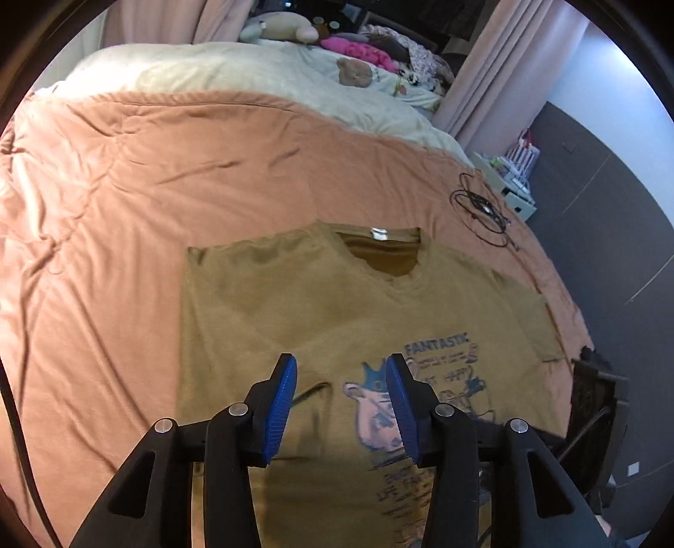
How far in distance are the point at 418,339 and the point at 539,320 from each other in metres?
0.366

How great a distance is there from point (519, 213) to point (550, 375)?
1.361 meters

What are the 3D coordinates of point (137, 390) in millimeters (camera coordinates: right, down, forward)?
(-178, 89, 168)

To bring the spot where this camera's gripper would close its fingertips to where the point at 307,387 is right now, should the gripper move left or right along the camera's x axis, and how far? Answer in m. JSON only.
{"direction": "left", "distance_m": 0.028}

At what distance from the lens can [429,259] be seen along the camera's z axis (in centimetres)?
40.7

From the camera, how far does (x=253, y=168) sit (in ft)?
1.295

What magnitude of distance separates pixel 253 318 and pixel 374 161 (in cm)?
45.9

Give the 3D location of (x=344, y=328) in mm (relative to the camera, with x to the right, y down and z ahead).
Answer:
(8, 42, 282)

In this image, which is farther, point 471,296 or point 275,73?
point 275,73

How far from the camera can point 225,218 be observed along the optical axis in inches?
12.45

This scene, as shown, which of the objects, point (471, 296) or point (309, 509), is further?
point (471, 296)

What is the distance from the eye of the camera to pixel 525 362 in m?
0.344

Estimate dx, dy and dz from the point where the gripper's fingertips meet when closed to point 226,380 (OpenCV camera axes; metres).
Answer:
(-0.099, 0.046, 0.077)

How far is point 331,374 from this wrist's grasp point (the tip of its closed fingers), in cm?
12.5

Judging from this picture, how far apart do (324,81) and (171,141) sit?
61.8 cm

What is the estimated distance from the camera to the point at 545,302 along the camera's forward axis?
493 mm

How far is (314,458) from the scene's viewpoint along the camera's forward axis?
0.188 meters

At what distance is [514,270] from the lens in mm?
523

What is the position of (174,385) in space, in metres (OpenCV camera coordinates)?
(-0.145, 0.084, 0.187)

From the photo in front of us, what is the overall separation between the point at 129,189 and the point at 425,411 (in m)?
0.453

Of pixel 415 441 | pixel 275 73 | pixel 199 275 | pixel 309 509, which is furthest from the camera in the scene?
pixel 275 73

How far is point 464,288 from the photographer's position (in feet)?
1.308

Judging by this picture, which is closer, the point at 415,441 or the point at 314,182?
the point at 415,441

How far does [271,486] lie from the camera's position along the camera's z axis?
16.1cm

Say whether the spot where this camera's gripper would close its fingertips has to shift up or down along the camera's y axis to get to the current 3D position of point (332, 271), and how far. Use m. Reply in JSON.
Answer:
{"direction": "up", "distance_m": 0.058}

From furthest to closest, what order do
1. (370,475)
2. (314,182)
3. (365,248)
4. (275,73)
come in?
(275,73)
(314,182)
(365,248)
(370,475)

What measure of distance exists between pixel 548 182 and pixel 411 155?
130.6 centimetres
